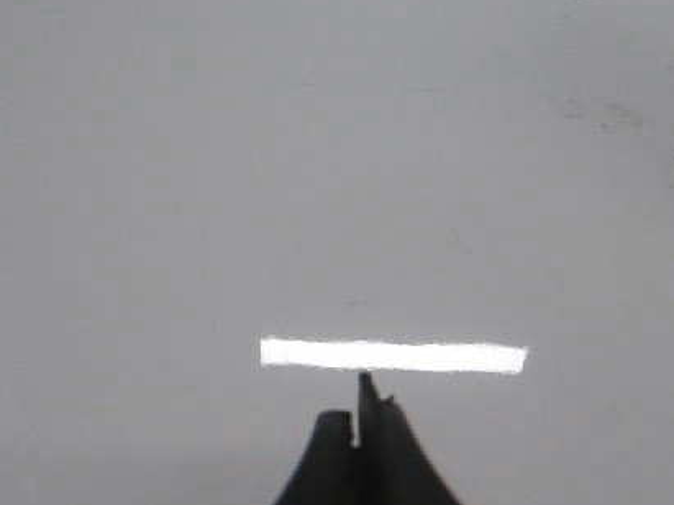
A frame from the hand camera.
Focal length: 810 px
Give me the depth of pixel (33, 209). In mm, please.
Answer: I'd say 353 mm.
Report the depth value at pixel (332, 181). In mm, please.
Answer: About 356 mm from the camera.
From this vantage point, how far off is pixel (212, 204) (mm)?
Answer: 354 mm from the camera.
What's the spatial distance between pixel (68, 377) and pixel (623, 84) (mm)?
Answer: It comes to 274 mm.
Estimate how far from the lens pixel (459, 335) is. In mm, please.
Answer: Depth: 343 mm.
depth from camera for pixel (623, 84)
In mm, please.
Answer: It's 363 mm away.
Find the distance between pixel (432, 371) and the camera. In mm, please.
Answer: Looks like 340 mm.
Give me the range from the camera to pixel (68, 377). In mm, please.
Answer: That's 340 mm.
